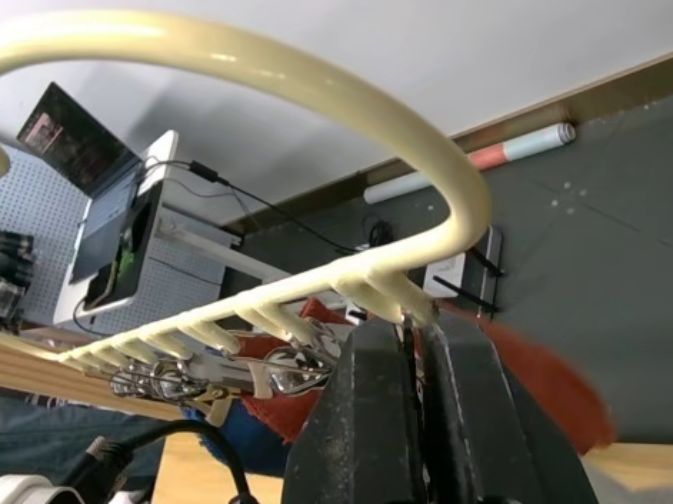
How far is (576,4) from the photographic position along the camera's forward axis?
893mm

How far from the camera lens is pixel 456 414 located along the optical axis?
0.067 meters

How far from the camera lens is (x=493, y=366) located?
73mm

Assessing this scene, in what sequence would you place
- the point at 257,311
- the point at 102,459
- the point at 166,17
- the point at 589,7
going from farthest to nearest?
the point at 589,7
the point at 102,459
the point at 257,311
the point at 166,17

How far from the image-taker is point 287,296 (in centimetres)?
9.7

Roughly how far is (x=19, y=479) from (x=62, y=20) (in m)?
0.153

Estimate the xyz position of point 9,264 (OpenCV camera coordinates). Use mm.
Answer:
(-862, 35, 1482)

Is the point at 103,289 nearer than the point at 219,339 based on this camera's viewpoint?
No

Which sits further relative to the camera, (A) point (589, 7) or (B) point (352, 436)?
(A) point (589, 7)

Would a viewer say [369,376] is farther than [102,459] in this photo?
No

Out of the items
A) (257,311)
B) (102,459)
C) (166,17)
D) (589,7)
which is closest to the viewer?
(166,17)

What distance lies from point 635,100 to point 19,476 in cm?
115.8

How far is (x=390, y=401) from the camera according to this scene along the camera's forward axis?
68 millimetres

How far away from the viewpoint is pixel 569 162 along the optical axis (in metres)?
1.122

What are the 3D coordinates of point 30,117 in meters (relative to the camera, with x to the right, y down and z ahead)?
(-0.675, -0.296, 1.249)

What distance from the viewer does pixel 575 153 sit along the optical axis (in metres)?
1.118

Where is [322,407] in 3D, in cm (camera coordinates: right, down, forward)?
(-0.2, 2.1, 7.3)

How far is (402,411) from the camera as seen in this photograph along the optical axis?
0.067 meters

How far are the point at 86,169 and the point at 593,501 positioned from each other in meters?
1.427

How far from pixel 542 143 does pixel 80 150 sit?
3.338 ft

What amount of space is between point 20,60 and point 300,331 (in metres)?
0.061

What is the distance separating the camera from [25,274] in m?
1.506

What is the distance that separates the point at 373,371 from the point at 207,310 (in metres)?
0.052
